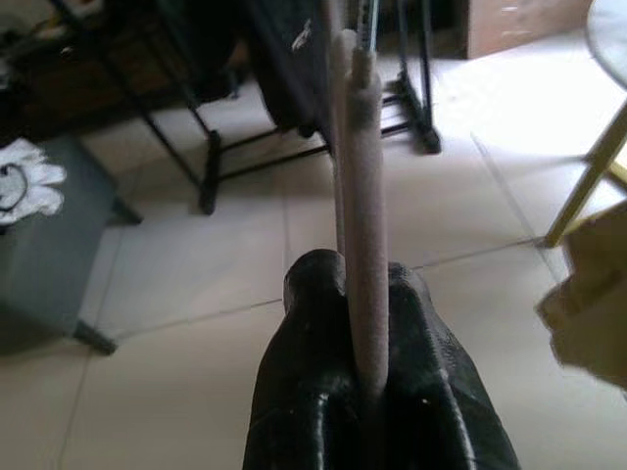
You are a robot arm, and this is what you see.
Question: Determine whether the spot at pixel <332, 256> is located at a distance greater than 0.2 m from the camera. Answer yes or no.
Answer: No

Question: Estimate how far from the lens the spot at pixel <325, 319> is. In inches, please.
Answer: 2.5

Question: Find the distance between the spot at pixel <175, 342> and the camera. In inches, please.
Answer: 35.4

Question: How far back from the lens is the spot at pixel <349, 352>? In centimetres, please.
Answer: 6.0

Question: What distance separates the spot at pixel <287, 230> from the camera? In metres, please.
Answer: 1.013

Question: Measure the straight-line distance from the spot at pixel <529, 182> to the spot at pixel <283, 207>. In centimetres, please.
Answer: 61.7

